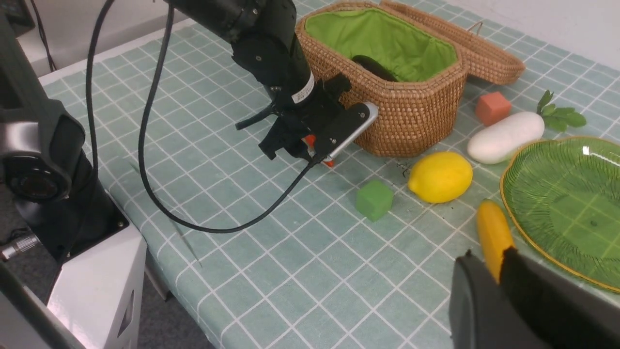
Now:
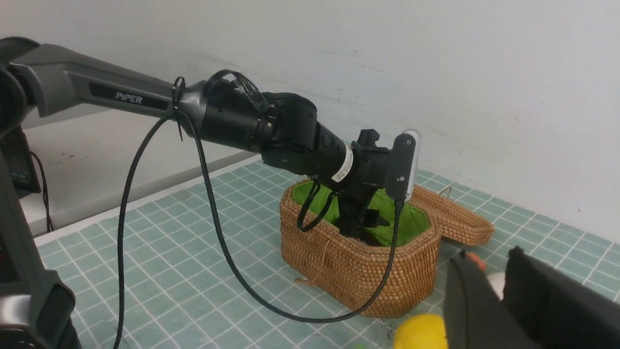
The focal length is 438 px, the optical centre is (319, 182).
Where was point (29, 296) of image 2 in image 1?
[36, 124]
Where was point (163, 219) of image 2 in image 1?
[169, 58]
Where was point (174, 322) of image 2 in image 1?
[190, 160]
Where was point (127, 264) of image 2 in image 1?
[136, 104]
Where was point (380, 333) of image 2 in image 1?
[395, 172]
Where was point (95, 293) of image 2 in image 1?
[107, 131]
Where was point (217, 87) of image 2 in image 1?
moved
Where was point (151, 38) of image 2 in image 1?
out of view
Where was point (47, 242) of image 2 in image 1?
[52, 81]
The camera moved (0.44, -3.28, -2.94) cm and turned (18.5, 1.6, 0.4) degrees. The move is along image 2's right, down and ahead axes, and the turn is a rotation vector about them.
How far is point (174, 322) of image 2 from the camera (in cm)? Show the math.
Same point in image 1: (190, 160)
Lens distortion: small
Corrected for the turn = (190, 160) rotated by (-18.5, -1.6, -0.4) degrees = (172, 306)
Disparity in y = 306 - 322 = -16 px
Pixels from centre = 306 - 182 = 124 px
Depth = (focal length · move down - pixels from centre · move ahead) / disparity = (438 · (-3.28) - 124 · (-2.94)) / (-16) = (-1436.64 - (-364.56)) / (-16) = -1072.08 / (-16) = 67.0 cm
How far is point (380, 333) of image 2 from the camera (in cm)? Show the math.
Same point in image 1: (395, 172)
Lens distortion: small
Corrected for the turn = (395, 172) rotated by (-18.5, -1.6, -0.4) degrees = (386, 317)
Disparity in y = 317 - 333 = -16 px
Pixels from centre = 317 - 182 = 135 px
Depth = (focal length · move down - pixels from centre · move ahead) / disparity = (438 · (-3.28) - 135 · (-2.94)) / (-16) = (-1436.64 - (-396.9)) / (-16) = -1039.74 / (-16) = 65.0 cm
